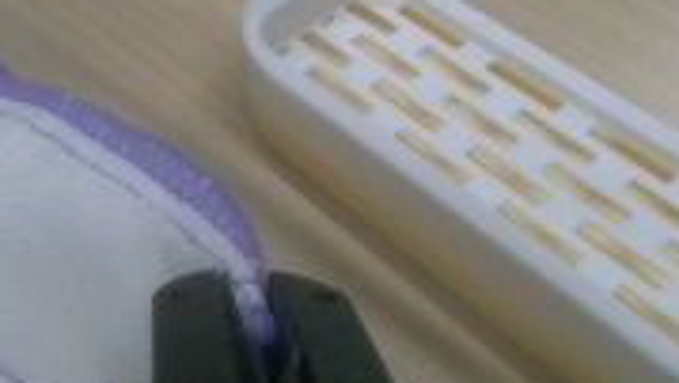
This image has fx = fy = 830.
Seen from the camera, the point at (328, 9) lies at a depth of 0.240 metres.
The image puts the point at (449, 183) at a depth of 0.193 metres.
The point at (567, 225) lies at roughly 0.204 metres from the camera.
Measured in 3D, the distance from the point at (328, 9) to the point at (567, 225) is 0.088 metres.
